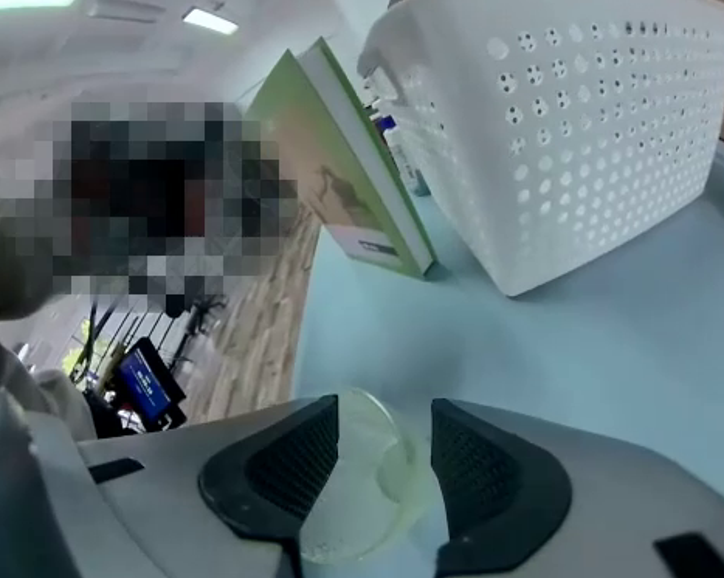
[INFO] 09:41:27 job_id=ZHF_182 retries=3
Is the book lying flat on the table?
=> No, it's standing up.
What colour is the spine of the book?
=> Green
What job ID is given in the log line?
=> The job ID is ZHF_182.
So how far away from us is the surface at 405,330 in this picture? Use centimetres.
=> 23.6 centimeters
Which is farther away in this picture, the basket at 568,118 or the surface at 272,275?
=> The surface at 272,275
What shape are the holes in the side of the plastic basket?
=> Round
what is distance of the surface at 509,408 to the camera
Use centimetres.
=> 14.4 centimeters
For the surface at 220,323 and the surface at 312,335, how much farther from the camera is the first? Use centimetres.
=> 212.0 centimeters
